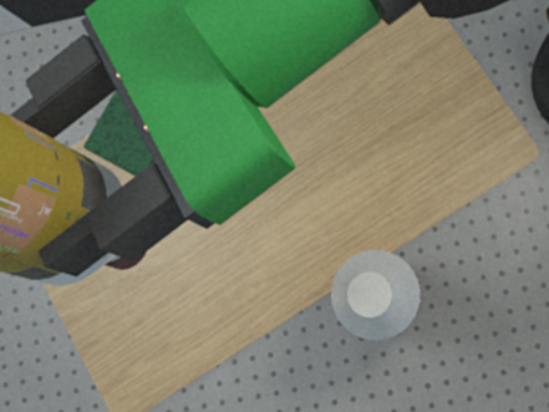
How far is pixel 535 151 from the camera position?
0.618 metres

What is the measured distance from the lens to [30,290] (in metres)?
0.708

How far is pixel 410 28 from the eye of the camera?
658 millimetres

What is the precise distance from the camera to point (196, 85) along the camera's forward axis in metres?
0.308

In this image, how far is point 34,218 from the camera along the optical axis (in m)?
0.310

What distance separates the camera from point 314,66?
0.312 meters
